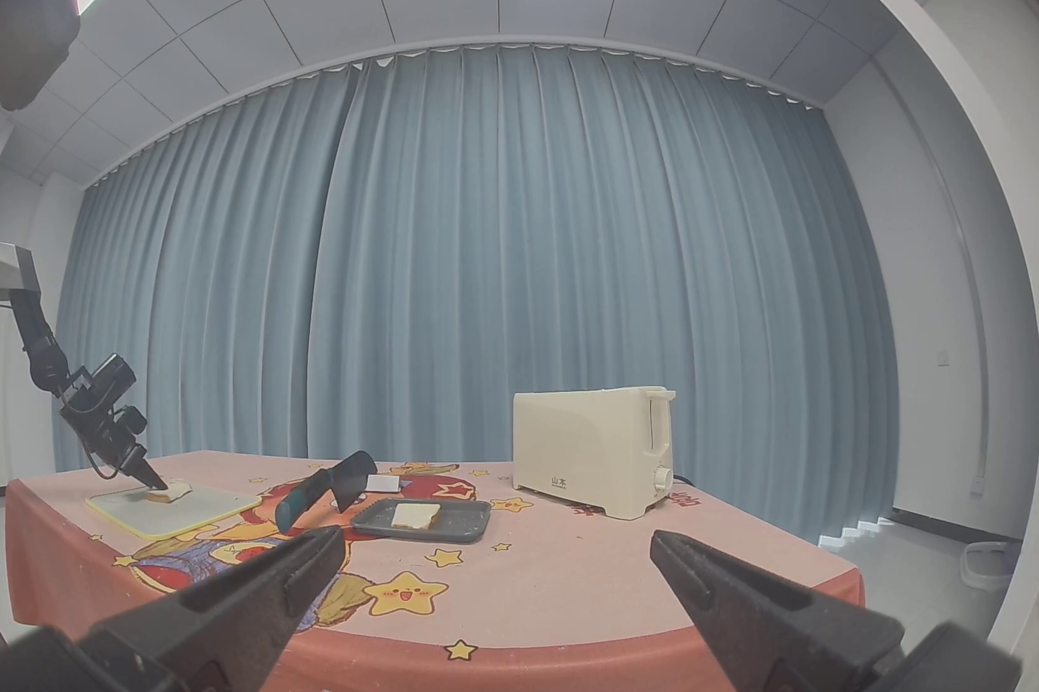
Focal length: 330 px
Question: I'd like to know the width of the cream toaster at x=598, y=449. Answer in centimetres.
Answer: The real width of the cream toaster at x=598, y=449 is roughly 15 centimetres.

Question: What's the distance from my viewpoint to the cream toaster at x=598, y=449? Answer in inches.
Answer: Seen from the camera, the cream toaster at x=598, y=449 lies at a depth of 16 inches.

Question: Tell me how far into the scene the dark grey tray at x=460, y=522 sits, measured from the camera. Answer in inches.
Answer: Looking through the camera, the dark grey tray at x=460, y=522 is about 14 inches away.

